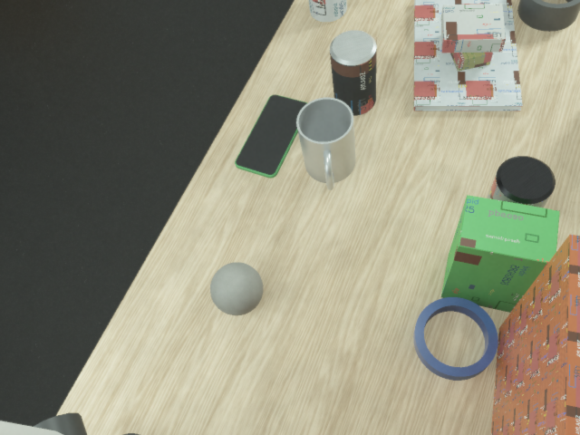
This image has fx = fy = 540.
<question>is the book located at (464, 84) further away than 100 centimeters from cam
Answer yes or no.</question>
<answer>No.</answer>
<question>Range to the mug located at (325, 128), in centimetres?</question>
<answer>81.1</answer>
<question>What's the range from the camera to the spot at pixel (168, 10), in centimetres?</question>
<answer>208.0</answer>
